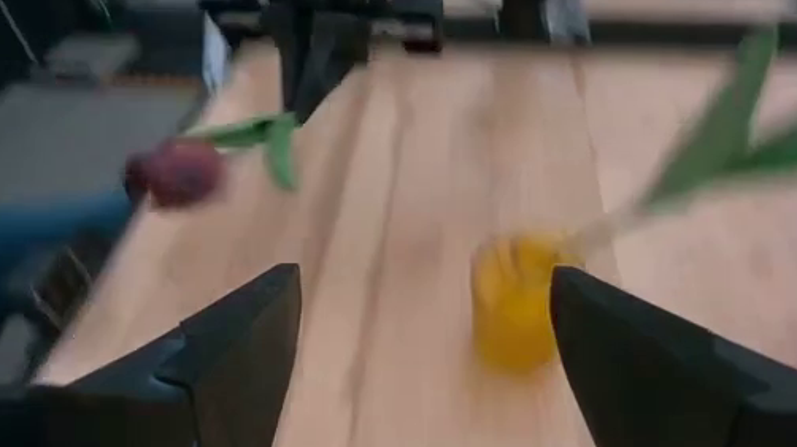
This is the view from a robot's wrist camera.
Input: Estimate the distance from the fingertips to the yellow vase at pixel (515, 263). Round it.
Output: Something like 20 cm.
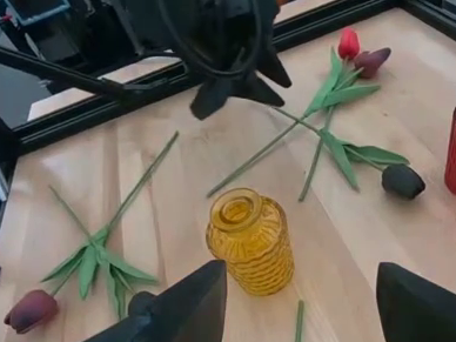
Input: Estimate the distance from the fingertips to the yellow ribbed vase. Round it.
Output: Something like 20 cm.
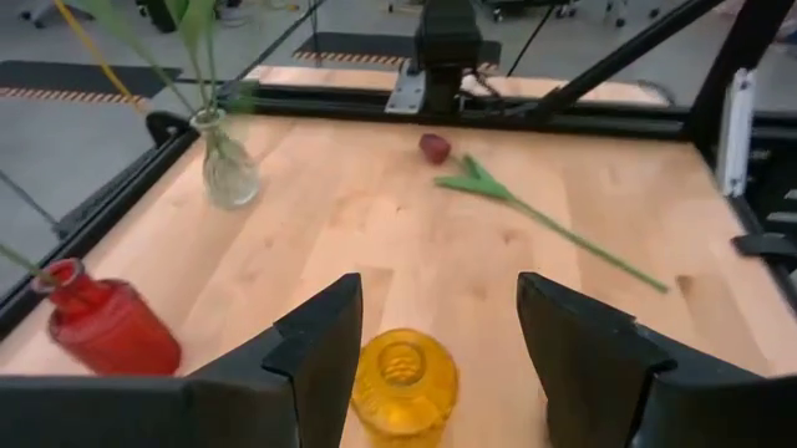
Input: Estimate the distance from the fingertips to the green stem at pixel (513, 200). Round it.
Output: Something like 40 cm.
